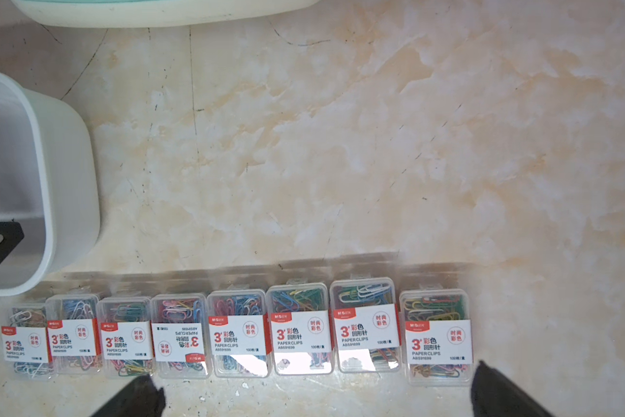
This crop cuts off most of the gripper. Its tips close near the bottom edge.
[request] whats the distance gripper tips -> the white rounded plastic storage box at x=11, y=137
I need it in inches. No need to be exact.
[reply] 15in.
